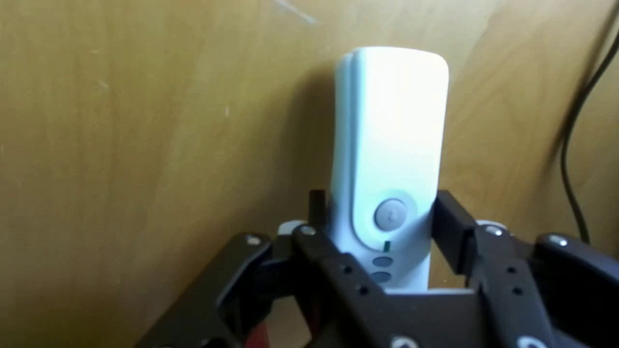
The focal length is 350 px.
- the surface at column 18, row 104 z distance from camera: 161mm
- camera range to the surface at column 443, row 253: 150mm
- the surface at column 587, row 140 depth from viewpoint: 209mm
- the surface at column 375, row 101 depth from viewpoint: 142mm
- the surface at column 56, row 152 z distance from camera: 171mm
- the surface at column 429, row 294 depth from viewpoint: 95mm
